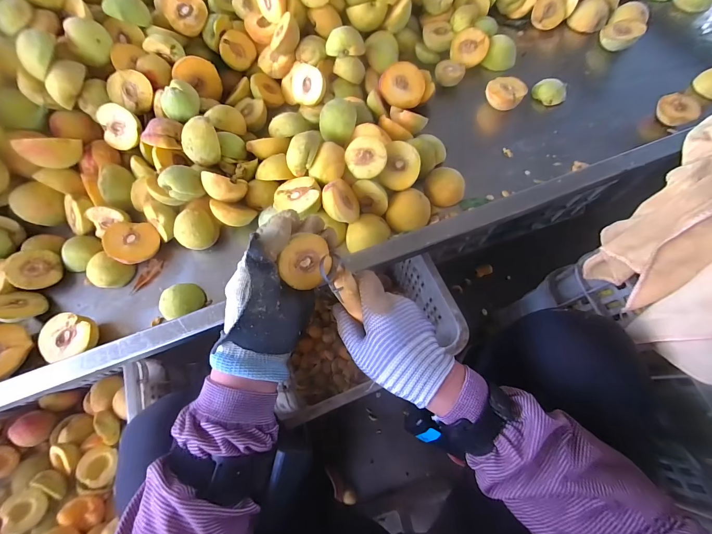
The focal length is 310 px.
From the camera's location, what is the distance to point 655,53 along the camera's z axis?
55.0cm

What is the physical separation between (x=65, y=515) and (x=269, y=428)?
1.594 ft

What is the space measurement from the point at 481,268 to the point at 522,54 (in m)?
0.47

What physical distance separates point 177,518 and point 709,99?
893 mm

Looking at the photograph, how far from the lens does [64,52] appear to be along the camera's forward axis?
1.506 ft

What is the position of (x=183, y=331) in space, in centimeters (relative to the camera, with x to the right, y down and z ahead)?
(-20.1, 7.5, 36.7)

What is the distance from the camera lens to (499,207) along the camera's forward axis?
1.349 feet

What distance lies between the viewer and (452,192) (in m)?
0.46

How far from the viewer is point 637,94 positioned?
541 millimetres

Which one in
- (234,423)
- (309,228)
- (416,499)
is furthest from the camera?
(416,499)

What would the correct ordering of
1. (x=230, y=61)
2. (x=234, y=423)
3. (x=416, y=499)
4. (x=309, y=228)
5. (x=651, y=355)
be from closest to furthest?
(x=234, y=423)
(x=309, y=228)
(x=651, y=355)
(x=230, y=61)
(x=416, y=499)

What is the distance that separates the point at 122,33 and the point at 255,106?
0.746 feet

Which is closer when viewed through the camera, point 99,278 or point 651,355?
point 651,355

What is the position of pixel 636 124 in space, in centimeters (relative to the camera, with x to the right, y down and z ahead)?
(46.8, -23.8, 52.3)

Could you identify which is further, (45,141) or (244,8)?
(244,8)

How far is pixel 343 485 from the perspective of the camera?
66.7cm

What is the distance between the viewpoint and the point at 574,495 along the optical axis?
24.1 cm

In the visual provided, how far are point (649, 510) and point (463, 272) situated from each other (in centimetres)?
62.9

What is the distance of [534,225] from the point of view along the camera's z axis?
856mm

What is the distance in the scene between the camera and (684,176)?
0.962 feet

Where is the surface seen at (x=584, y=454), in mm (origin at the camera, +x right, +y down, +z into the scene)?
(184, 151, 253)

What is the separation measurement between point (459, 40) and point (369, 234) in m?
0.41

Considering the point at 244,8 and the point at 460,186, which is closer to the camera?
the point at 460,186
